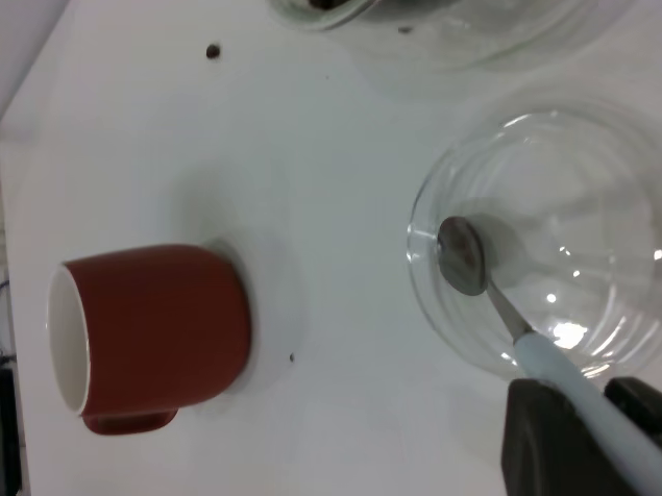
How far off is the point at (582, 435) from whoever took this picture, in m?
The range from the camera to the point at (582, 435) is 0.101 m.
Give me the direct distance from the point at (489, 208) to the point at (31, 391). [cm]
Going straight from the point at (489, 208) to the point at (31, 391) covers 71.4 cm.
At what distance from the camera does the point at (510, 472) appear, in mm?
The range from the camera to the point at (510, 472) is 124 mm.
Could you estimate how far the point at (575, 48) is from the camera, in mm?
From the lens, the point at (575, 48) is about 188 mm away.
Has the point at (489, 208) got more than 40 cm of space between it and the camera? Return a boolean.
false
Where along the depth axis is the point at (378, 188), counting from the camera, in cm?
Seen from the camera, the point at (378, 188) lies at a depth of 25.8 cm.
